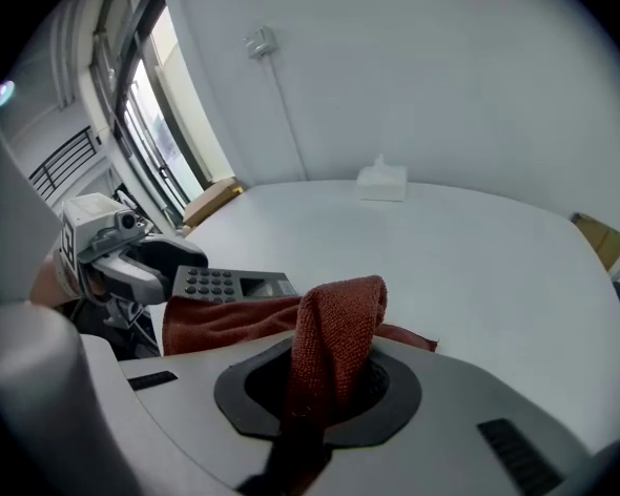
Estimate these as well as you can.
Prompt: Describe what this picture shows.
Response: A wrist or gripper camera looks over a white table with a reddish-brown cloth, a grey device with a keypad and a white tissue box, with another gripper at the left and windows behind it.

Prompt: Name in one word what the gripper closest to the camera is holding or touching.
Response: Cloth

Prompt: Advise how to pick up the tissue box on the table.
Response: Grip its sides gently, without crushing it.

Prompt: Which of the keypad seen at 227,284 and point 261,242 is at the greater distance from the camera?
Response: Point 261,242.

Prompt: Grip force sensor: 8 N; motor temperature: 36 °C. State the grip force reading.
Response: The grip force reading is 8 N.

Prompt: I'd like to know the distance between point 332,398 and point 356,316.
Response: Roughly 4.2cm in a straight line.

